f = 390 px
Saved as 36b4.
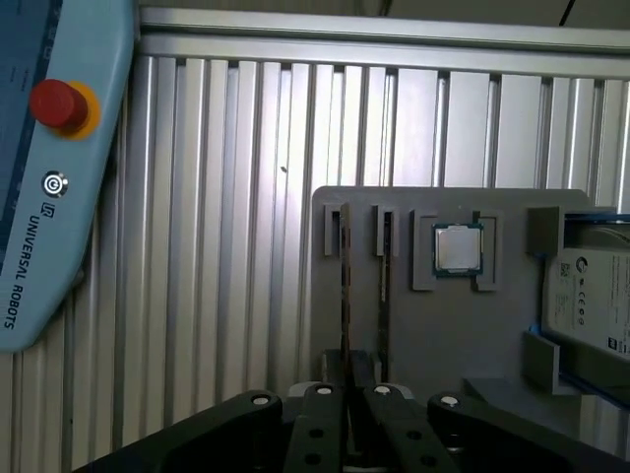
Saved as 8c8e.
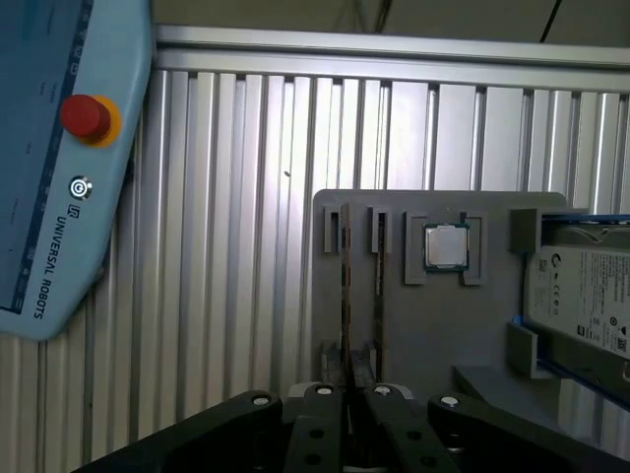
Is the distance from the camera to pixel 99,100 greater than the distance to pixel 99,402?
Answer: no
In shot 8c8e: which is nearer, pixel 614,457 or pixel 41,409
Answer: pixel 614,457
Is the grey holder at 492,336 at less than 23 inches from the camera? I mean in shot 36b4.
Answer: yes
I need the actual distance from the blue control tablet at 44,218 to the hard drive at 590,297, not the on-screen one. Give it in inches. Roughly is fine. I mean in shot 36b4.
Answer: roughly 14 inches
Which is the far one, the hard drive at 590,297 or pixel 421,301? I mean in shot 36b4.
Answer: pixel 421,301
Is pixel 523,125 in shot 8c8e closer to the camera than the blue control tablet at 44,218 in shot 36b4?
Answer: no
